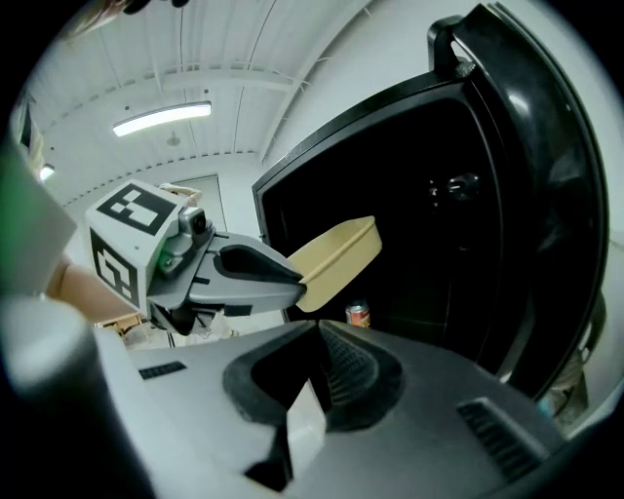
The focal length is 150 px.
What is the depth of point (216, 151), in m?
2.26
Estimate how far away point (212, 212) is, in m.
2.46
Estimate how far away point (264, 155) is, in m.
2.62
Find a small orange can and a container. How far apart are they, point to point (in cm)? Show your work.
Small orange can: pixel (358, 315), depth ≈ 34.2 cm
Container: pixel (340, 254), depth ≈ 16.0 cm
Gap across the image ≈ 17.5 cm
Depth gap = 34.2 − 16.0 = 18.2 cm
Straight-line distance = √(gap across the image² + depth gap²) = √(17.5² + 18.2²) = 25.2 cm
